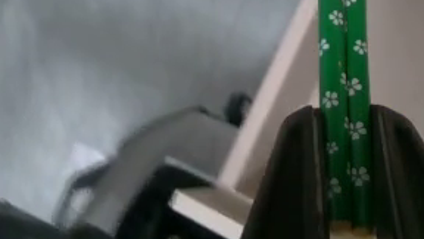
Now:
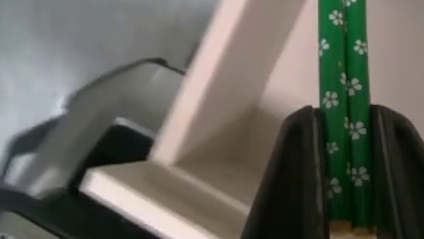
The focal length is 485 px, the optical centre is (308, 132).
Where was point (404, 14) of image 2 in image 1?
[405, 70]
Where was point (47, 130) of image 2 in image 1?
[105, 170]
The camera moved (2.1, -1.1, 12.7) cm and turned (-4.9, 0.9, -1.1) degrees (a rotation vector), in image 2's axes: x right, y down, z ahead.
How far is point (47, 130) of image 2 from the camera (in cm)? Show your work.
Match in image 1: (105, 170)
Lens distortion: small
With the camera's turn undone = (105, 170) rotated by (4.9, -0.9, 1.1) degrees = (96, 125)
Disparity in x = 96 − 47 = 49 px
Pixels from centre = 96 − 308 = -212 px
Depth = (focal length × move right − pixels from centre × move ahead) ÷ disparity = (485 × 2.1 − (-212) × 12.7) ÷ 49 = (1018.5 − (-2692.4)) ÷ 49 = 3710.9 ÷ 49 = 75.7 cm
